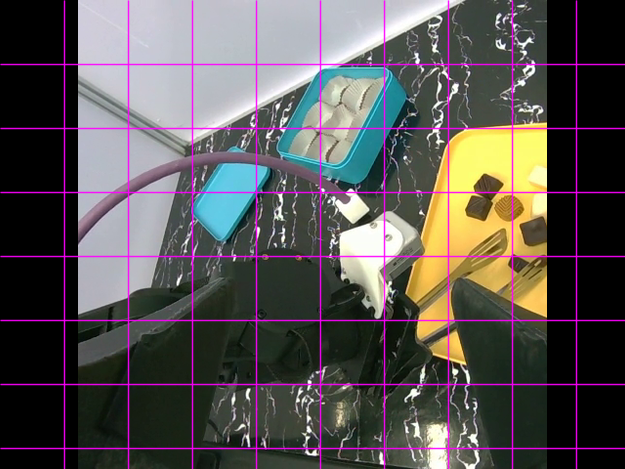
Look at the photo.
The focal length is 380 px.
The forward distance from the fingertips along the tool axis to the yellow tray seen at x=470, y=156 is 341 mm.
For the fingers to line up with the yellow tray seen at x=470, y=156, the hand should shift 172 mm to the right.
